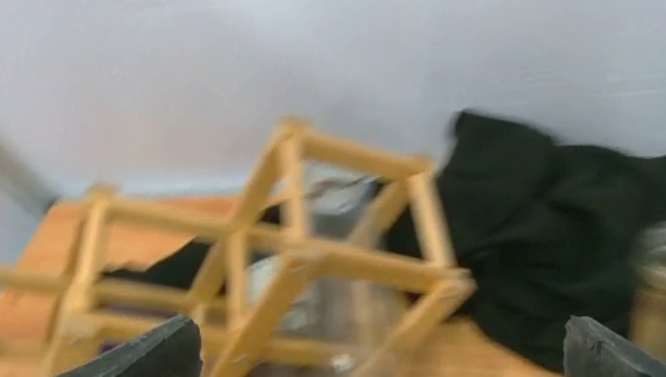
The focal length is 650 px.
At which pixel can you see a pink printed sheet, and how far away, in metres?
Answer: There isn't a pink printed sheet in this view.
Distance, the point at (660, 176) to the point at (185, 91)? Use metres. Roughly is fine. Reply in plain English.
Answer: roughly 0.49 m
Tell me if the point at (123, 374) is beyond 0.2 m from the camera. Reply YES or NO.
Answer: NO
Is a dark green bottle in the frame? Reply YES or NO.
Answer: NO
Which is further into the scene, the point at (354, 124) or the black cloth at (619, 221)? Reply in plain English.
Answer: Looks like the point at (354, 124).
